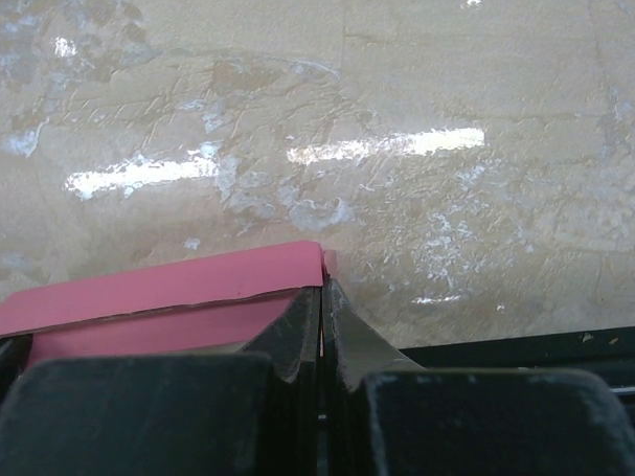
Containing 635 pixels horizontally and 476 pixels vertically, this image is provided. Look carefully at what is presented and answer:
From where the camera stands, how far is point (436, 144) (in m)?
0.225

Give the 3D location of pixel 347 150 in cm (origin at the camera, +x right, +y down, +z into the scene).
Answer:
(1.7, -4.9, 22.8)

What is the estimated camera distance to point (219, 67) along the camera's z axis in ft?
0.762

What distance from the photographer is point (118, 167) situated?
0.237m

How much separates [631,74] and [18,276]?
1.196ft

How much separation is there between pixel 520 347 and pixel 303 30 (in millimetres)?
215

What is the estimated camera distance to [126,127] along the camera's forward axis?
9.32 inches

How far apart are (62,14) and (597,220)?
32.4cm

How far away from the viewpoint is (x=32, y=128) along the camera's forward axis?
24.0cm

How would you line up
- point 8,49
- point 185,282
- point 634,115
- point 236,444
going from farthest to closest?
point 8,49, point 634,115, point 185,282, point 236,444

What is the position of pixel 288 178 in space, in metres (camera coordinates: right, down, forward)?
(-0.016, -0.033, 0.231)

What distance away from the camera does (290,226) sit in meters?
0.232

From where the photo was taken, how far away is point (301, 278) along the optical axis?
138mm

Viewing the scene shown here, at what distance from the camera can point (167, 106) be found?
0.235m

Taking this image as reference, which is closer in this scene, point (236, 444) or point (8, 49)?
point (236, 444)

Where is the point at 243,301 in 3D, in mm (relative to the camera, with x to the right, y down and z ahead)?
(-27, 24, 153)

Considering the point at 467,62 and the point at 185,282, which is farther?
the point at 467,62

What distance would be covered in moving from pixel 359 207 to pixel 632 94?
0.524 ft

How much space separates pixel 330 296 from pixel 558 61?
7.72 inches

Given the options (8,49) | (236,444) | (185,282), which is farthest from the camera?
(8,49)

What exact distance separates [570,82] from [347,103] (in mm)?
122

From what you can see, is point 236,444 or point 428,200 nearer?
point 236,444

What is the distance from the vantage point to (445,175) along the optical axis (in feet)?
0.739
